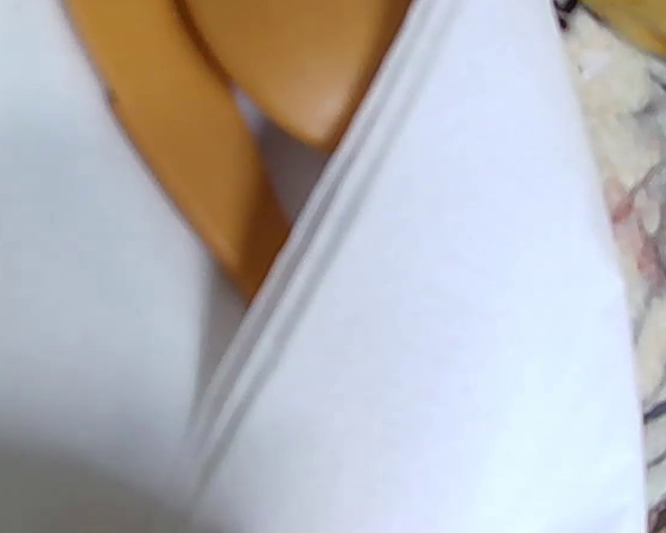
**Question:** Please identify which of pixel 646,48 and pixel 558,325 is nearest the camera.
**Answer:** From the camera's viewpoint, the closer of pixel 646,48 and pixel 558,325 is pixel 558,325.

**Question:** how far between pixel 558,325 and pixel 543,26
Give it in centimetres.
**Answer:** Measured point to point, pixel 558,325 and pixel 543,26 are 4.0 centimeters apart.

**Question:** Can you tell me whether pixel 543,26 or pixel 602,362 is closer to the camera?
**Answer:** Between pixel 543,26 and pixel 602,362, the lens is nearest to pixel 543,26.

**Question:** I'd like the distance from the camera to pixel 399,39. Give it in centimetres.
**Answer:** Relative to the camera, pixel 399,39 sits at a depth of 8.1 centimeters.

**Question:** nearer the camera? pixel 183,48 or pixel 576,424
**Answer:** Between pixel 183,48 and pixel 576,424, the one more in the foreground is pixel 183,48.

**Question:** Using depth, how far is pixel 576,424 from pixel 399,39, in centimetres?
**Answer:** Pixel 576,424 and pixel 399,39 are 6.6 centimeters apart.

